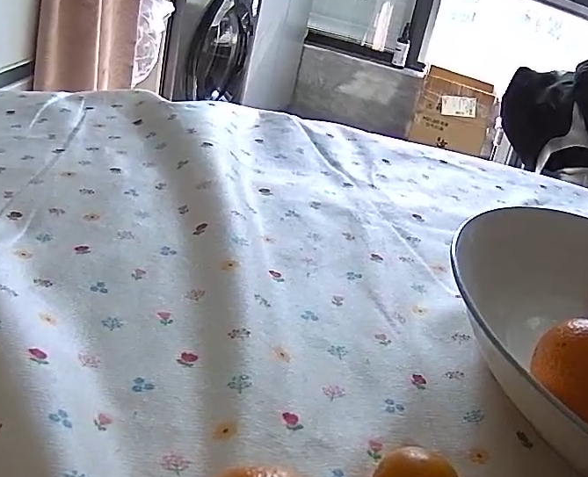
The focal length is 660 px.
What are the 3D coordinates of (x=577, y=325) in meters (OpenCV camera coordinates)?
(0.094, 0.026, 0.201)

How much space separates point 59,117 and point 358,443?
317 millimetres

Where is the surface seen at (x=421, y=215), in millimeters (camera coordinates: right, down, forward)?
(75, -15, 381)

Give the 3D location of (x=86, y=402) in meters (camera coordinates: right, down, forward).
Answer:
(-0.063, 0.048, 0.186)

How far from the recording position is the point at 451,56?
2.780 meters

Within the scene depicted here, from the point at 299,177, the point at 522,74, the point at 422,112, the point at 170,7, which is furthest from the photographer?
the point at 422,112

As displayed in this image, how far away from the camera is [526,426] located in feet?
0.746

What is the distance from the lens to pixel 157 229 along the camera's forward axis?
301 millimetres

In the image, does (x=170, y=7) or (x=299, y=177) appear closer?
(x=299, y=177)

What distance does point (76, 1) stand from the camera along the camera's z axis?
109.7cm

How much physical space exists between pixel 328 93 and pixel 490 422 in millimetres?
2788

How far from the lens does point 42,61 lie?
3.635 feet

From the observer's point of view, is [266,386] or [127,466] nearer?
[127,466]

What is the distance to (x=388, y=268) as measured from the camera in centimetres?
30.9

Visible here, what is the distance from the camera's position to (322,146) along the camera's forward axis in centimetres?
45.2

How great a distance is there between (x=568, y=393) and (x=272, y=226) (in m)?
0.176

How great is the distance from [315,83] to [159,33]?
4.930ft

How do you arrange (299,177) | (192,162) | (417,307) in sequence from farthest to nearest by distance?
(299,177) > (192,162) > (417,307)

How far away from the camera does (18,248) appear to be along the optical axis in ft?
0.863

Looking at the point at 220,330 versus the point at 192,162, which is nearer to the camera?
the point at 220,330

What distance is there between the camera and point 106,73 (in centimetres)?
124.3

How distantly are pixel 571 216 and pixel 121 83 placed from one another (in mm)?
1116

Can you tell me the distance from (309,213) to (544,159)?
0.978 meters
